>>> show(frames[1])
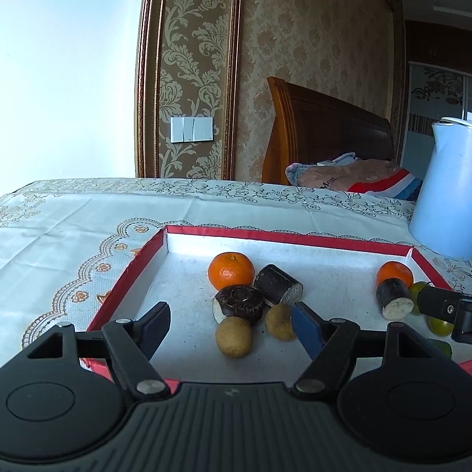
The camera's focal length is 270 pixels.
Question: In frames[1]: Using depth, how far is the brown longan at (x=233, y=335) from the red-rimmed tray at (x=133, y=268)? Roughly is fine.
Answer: They're about 4 inches apart.

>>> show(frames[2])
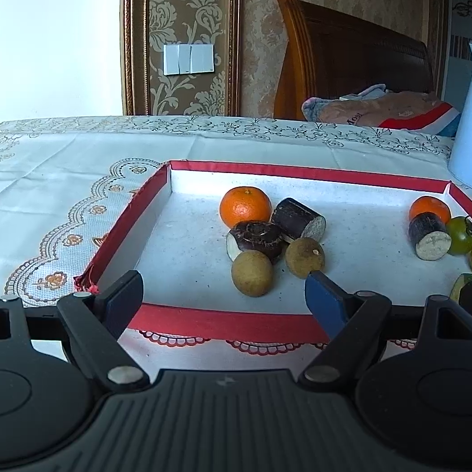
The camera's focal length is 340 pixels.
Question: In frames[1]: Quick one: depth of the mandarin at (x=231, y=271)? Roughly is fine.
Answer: It's 9 inches away.

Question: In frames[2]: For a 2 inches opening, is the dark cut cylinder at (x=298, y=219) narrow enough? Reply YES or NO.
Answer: YES.

